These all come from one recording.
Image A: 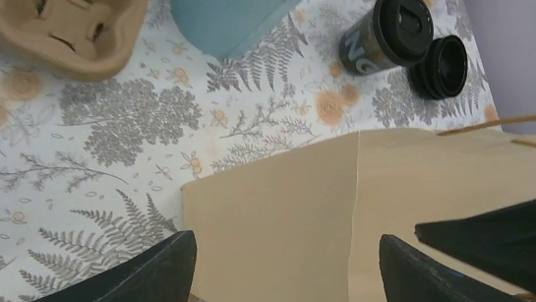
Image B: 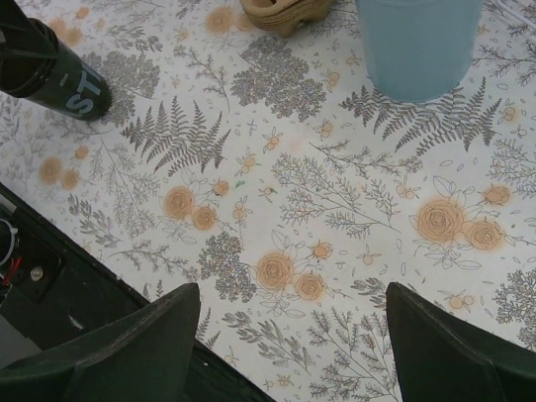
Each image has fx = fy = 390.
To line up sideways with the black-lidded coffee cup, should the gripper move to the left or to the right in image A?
Right

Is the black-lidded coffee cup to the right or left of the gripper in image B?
Left

